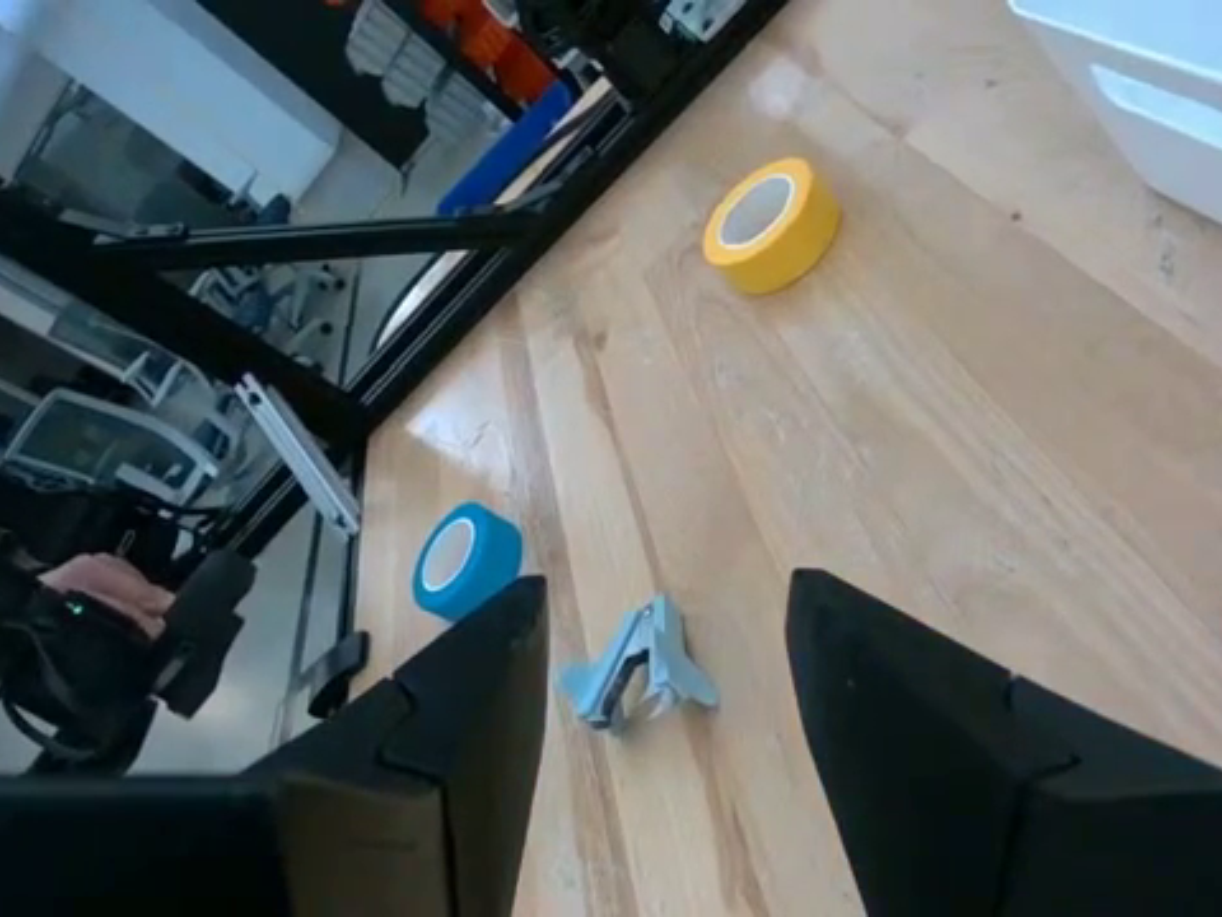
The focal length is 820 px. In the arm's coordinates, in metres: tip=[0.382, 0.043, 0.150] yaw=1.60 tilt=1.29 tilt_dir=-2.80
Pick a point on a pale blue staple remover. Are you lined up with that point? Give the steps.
Pale blue staple remover: pixel (647, 645)
Spot straight below the gripper: (1116, 882)
Error right in the picture ≈ -0.114 m
Error up in the picture ≈ 0.104 m
Picture right, in the arm's axes = (cos(yaw), sin(yaw)) = (cos(1.60), sin(1.60)) = (-0.029, 1.000)
Picture up, in the arm's axes = (-sin(yaw), cos(yaw)) = (-1.000, -0.029)
Move = error right × picture right + error up × picture up = -0.114 × (-0.029, 1.000) + 0.104 × (-1.000, -0.029) = (-0.101, -0.117) m
Goal = tip + move = (0.382, 0.043) + (-0.101, -0.117) = (0.281, -0.074) m
Distance to move = √((-0.101)² + (-0.117)²) = 0.155 m
Lined up (within 0.02 m)? 0.155 ≥ 0.02, so no
